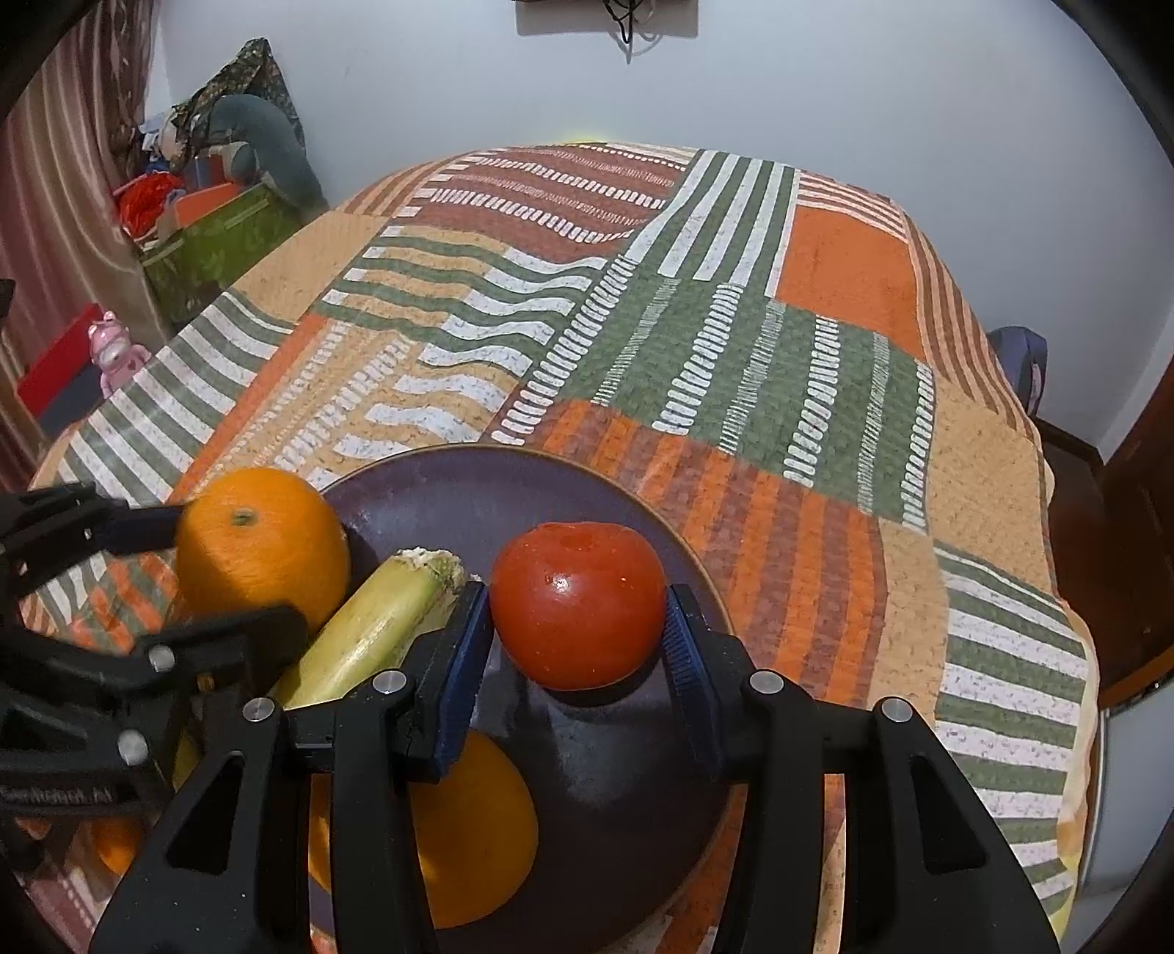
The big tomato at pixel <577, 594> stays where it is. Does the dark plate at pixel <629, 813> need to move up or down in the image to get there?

up

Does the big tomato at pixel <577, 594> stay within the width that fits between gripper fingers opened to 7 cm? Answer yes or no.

Yes.

